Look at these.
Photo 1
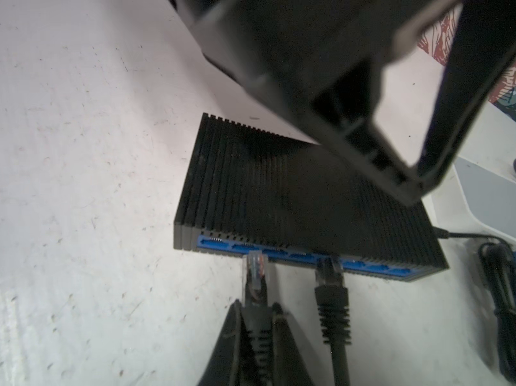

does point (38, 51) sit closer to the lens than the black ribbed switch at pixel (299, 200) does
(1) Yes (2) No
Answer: (2)
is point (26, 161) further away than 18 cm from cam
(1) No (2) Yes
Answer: (1)
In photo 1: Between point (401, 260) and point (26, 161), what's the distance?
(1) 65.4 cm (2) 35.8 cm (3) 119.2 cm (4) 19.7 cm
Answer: (4)
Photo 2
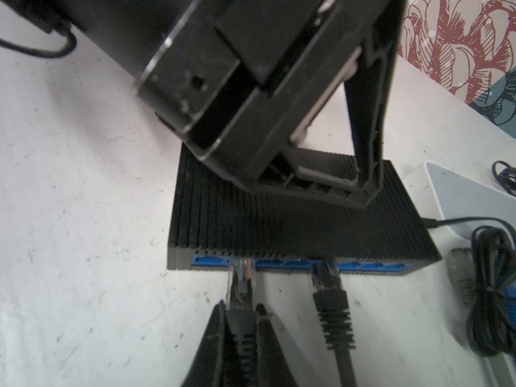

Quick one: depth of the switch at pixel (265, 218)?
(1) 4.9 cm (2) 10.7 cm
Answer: (2)
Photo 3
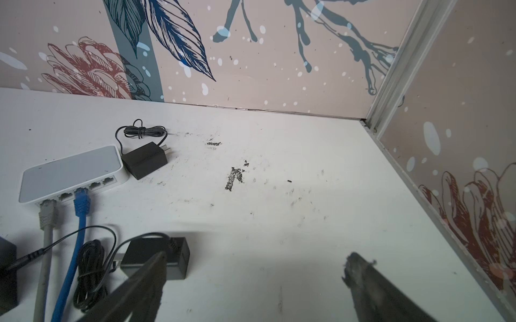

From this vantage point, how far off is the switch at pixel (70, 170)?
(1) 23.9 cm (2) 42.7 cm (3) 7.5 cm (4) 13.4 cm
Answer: (1)
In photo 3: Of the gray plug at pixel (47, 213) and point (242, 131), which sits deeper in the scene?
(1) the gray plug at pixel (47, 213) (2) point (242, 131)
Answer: (2)
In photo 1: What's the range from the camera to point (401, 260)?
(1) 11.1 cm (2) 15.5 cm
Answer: (1)
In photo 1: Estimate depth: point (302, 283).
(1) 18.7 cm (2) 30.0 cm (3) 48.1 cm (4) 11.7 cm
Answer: (4)
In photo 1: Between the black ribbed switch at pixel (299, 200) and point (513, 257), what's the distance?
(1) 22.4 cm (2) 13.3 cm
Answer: (2)
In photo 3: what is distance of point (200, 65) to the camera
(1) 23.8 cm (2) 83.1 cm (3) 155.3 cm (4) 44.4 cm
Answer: (4)
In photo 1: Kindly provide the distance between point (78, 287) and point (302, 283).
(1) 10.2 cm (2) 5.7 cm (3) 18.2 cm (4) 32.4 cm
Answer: (1)
